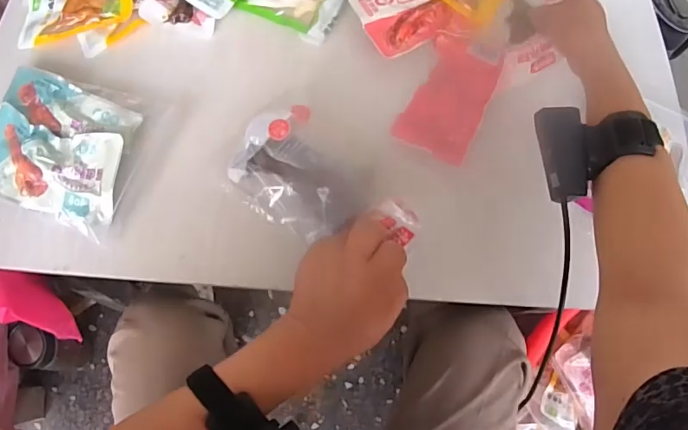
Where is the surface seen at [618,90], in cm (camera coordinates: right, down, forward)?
(21.0, -10.1, 36.3)

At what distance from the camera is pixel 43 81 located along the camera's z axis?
444 millimetres

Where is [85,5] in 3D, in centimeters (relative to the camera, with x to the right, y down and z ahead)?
(-26.7, -22.5, 47.7)

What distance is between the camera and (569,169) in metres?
0.37

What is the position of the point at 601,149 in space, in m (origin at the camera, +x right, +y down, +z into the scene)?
(0.192, -0.053, 0.365)

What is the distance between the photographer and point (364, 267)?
362 mm

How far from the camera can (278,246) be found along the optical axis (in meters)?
0.43

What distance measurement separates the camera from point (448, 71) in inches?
19.30

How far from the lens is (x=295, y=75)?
0.49 meters

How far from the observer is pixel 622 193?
0.34m

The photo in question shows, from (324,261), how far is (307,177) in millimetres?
86

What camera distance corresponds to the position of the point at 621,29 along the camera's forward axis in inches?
21.89

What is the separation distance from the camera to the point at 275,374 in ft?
1.14

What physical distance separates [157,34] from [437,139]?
29.2 cm
